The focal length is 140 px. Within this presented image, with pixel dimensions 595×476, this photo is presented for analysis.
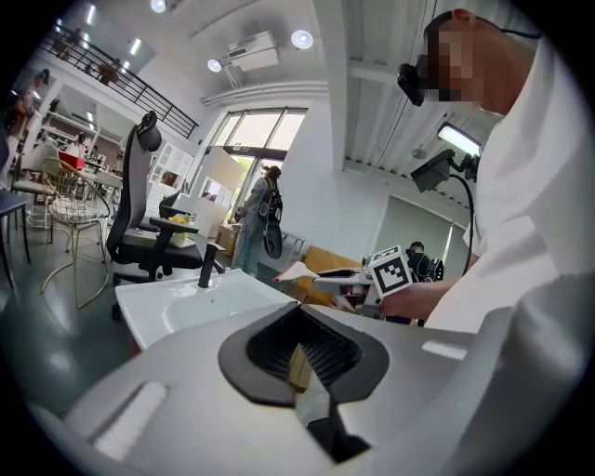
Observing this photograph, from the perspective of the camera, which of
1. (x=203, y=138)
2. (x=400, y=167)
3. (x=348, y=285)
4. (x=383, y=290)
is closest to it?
(x=383, y=290)

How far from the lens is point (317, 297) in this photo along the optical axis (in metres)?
2.495

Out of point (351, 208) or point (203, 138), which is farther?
point (203, 138)

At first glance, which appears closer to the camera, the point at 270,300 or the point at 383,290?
the point at 383,290

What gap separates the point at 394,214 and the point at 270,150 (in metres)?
3.501

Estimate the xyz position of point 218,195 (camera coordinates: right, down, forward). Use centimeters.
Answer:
(-189.9, -99.5, 309.3)

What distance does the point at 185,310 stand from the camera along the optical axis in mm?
318

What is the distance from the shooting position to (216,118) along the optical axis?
13.064 ft

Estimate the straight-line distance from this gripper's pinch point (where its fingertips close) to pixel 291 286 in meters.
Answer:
2.403

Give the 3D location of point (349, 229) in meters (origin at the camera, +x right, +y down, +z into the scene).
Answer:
(1.018, -0.142, 2.639)

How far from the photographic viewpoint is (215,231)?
3161 millimetres

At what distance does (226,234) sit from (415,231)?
372.4 cm

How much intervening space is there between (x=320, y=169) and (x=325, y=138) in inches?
34.65

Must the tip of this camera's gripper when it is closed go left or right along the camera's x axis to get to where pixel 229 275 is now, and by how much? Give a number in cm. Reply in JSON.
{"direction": "left", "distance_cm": 35.3}

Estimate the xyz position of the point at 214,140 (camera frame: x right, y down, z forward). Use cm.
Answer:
(-314.2, -364.5, 427.0)

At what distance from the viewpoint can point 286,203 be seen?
9.664ft

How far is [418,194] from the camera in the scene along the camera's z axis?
2328 mm

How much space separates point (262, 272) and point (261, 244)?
2.009ft

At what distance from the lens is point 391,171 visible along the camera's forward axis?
2.377 m

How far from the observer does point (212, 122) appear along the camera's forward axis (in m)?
4.002

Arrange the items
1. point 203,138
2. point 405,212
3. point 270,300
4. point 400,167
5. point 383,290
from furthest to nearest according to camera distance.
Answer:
point 203,138, point 405,212, point 400,167, point 270,300, point 383,290

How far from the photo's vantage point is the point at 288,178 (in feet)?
9.787

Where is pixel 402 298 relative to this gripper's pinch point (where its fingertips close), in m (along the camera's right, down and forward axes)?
(0.190, 0.065, 0.106)

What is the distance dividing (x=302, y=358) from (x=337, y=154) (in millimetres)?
2932

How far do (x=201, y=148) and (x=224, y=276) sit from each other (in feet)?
18.607

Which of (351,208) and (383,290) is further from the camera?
(351,208)

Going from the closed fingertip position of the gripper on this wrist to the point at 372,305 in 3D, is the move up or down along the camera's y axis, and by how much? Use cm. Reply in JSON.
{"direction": "down", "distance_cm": 7.1}
